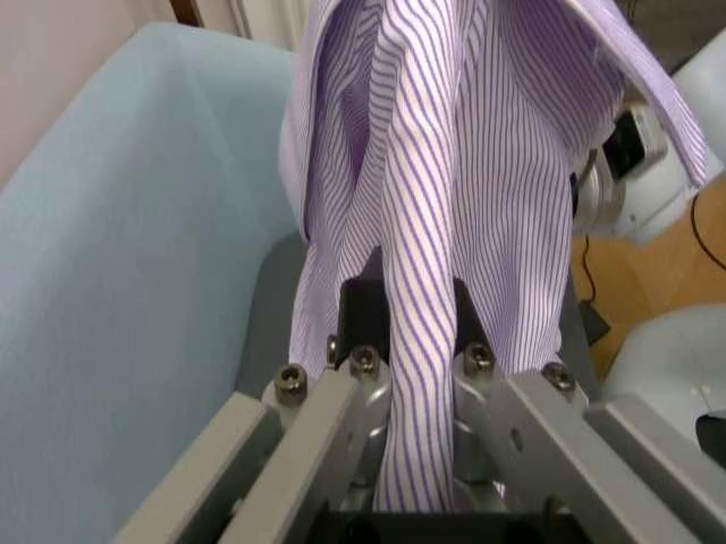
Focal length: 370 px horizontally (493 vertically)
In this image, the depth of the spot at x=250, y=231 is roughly 76.6 centimeters.
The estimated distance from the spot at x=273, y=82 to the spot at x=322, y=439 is 64.8 centimeters.
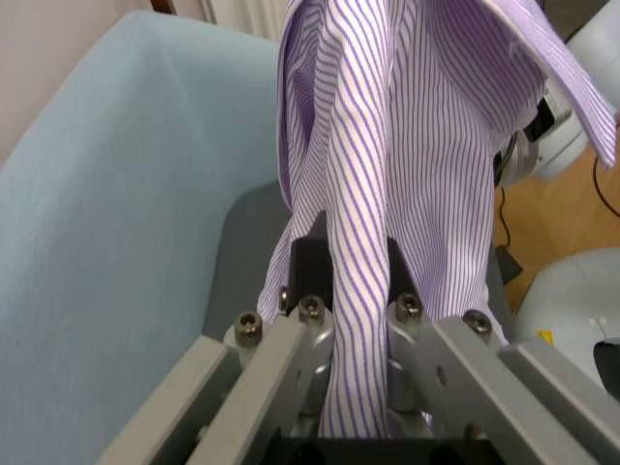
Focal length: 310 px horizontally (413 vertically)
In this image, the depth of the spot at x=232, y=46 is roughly 64.1 centimeters.
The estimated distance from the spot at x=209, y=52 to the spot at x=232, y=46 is 4.8 centimeters.
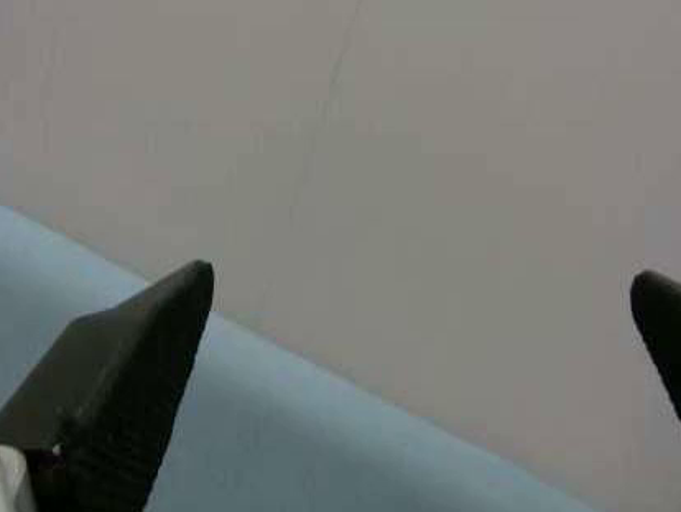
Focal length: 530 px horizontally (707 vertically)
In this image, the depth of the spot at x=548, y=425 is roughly 68.8 centimeters.
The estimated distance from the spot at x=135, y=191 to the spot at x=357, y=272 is 25.6 centimeters.
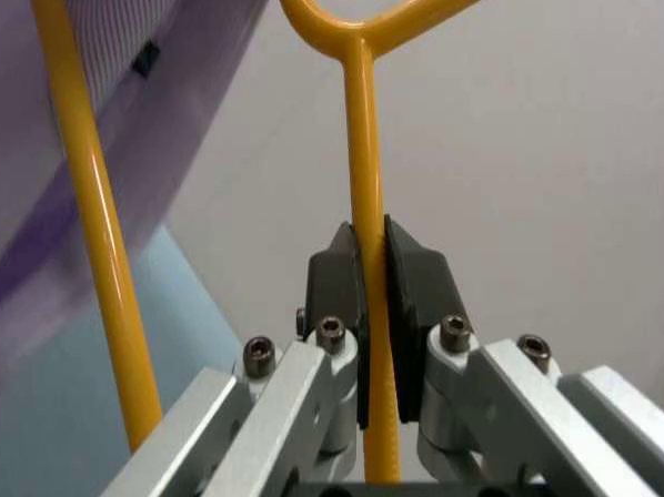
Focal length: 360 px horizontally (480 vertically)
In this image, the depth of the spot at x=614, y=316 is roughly 57.9 centimeters.
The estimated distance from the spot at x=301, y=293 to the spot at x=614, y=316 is 51.3 centimeters.
